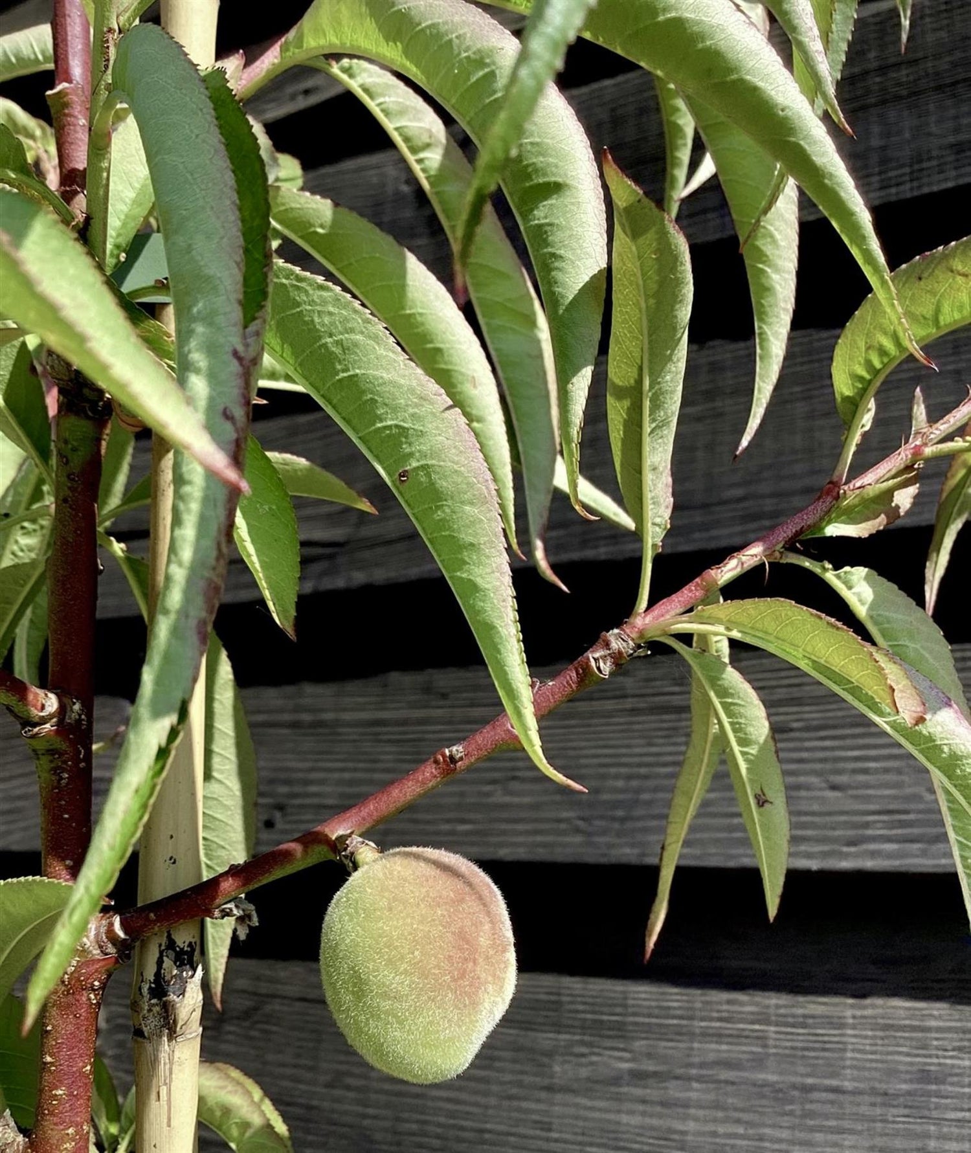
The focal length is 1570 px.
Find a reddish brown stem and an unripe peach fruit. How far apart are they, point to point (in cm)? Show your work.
Reddish brown stem: at (73, 621), depth: about 30.7 cm
Unripe peach fruit: at (417, 962), depth: about 30.0 cm
Gap in the image plane: about 9.4 cm
Depth gap = 30.7 - 30.0 = 0.7 cm
Straight-line distance = sqrt(gap in the image plane^2 + depth gap^2) = sqrt(9.4^2 + 0.7^2) = 9.4 cm
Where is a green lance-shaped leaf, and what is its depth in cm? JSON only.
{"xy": [221, 412], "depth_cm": 21.9}
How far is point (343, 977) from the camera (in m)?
0.303
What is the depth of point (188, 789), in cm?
31.7
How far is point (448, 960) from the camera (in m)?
0.302
